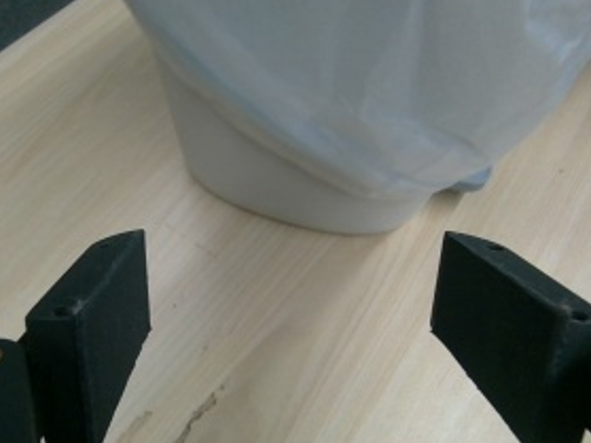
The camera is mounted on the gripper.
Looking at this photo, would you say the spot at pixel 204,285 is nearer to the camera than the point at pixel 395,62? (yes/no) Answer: no
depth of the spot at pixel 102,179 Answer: approximately 32 cm
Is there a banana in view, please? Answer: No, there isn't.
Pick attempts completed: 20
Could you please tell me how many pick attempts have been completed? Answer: 20 pick attempts have been completed.
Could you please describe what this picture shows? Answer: A pale bin-like container with a translucent plastic liner draped over it stands on a light wood-grain surface, with two dark gripper fingers in the foreground.
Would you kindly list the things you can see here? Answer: Lined pale container, wood-grain surface, two dark gripper fingers.
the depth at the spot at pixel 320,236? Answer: approximately 31 cm
